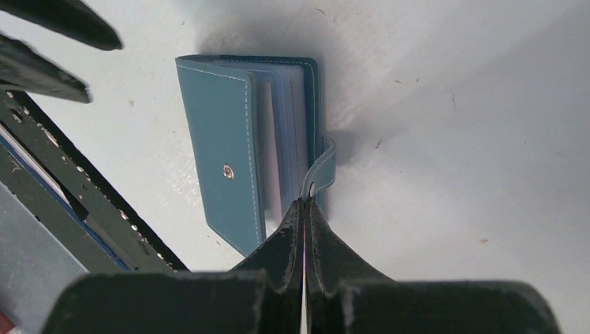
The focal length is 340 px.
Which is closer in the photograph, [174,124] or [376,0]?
[376,0]

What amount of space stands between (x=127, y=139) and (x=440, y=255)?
22.7cm

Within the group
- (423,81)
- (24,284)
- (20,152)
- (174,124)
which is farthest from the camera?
(24,284)

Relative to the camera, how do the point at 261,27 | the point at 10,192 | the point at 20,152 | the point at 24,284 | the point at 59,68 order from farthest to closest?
the point at 24,284 > the point at 10,192 > the point at 20,152 > the point at 261,27 > the point at 59,68

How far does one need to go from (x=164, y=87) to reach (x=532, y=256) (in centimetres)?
23.0

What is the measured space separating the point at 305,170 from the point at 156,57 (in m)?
0.118

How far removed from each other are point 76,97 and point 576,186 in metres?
0.216

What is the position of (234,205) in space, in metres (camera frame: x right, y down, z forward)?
(-0.031, 0.020, 0.179)

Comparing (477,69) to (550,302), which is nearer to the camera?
(477,69)

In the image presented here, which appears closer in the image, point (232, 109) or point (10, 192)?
point (232, 109)

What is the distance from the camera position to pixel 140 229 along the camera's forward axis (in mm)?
300

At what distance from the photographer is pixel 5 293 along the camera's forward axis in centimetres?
51.1

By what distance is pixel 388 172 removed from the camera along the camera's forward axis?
0.589ft

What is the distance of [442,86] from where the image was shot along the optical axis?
0.150 metres

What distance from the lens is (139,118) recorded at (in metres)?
0.240

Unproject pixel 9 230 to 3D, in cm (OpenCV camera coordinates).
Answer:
(-33.2, 7.4, 40.4)

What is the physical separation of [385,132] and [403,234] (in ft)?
0.205

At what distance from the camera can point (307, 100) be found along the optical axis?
0.171 meters

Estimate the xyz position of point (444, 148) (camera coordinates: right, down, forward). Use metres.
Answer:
(0.073, -0.009, 0.162)

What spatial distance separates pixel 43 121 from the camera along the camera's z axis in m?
0.289

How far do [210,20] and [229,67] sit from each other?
4.3cm

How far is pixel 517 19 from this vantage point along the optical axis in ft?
0.421

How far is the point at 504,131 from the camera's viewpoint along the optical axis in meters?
0.147
